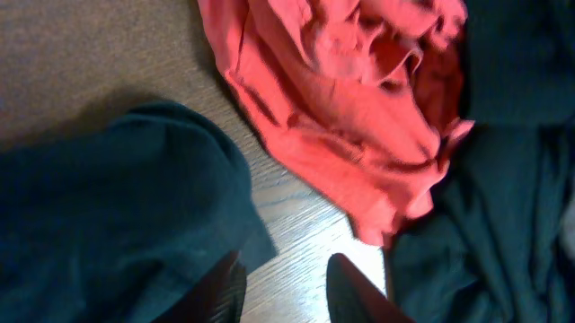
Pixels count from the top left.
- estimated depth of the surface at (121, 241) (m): 0.129
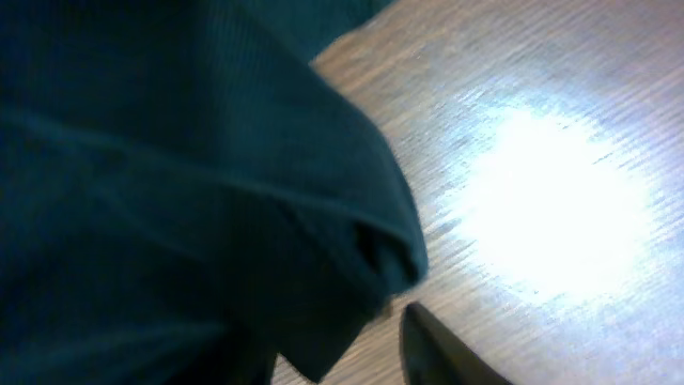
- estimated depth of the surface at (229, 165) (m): 0.083
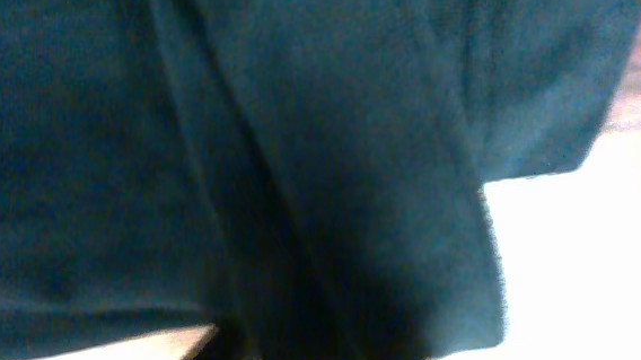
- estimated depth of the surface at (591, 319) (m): 0.108
